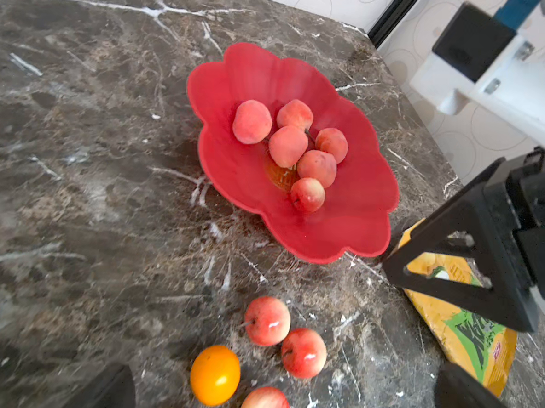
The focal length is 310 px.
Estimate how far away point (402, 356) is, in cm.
32.5
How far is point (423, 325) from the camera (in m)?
0.36
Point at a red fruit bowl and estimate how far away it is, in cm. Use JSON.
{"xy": [350, 224], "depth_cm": 34.2}
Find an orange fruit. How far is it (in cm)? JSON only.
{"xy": [215, 374], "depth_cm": 20.0}
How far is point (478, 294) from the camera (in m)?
0.16
